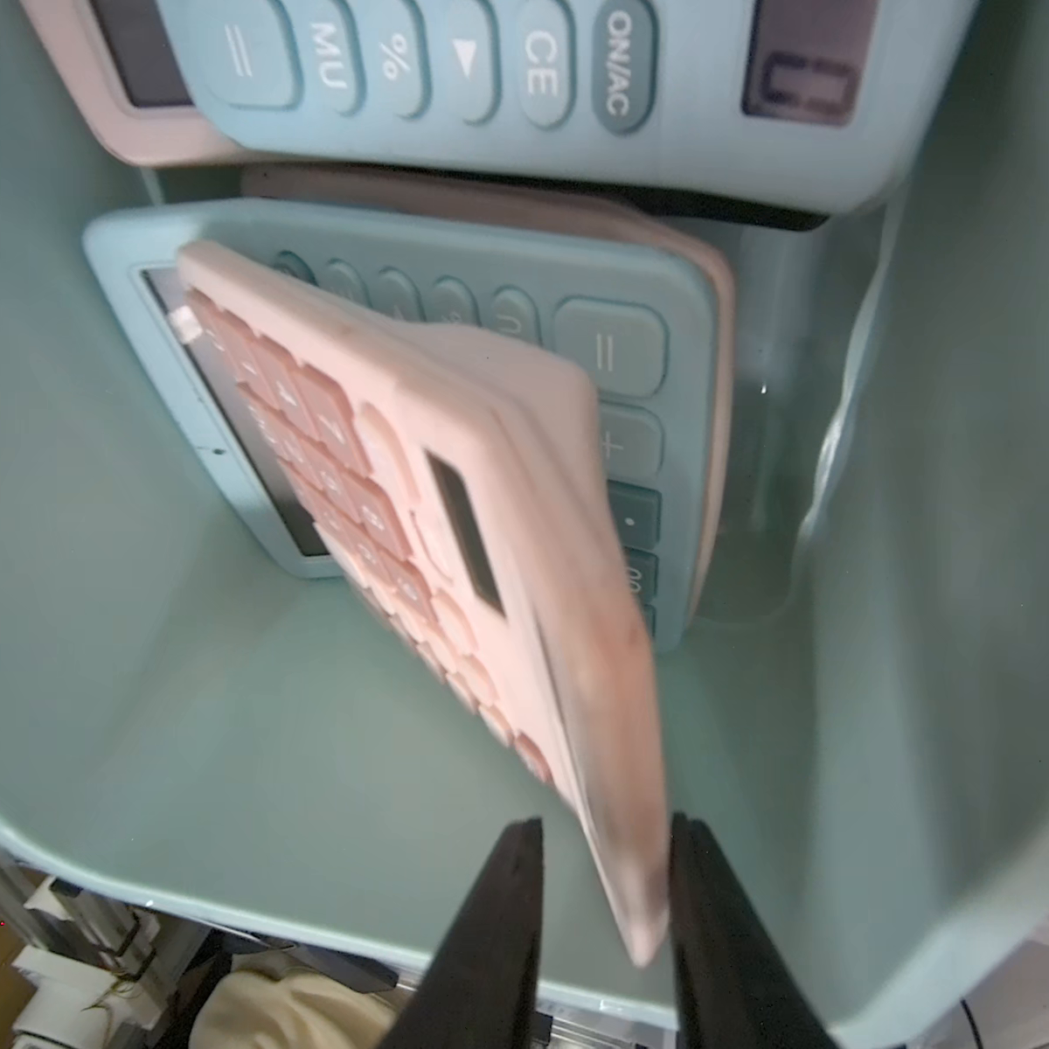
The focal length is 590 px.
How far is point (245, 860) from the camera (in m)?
0.146
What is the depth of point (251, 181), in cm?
13.1
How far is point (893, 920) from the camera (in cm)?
10.0
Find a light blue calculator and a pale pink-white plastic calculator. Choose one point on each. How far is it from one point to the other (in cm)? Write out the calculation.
Light blue calculator: pixel (752, 100), depth ≈ 9.0 cm
Pale pink-white plastic calculator: pixel (431, 427), depth ≈ 8.1 cm
Gap across the image ≈ 6.7 cm
Depth gap = 9.0 − 8.1 = 0.9 cm
Straight-line distance = √(gap across the image² + depth gap²) = √(6.7² + 0.9²) = 6.8 cm
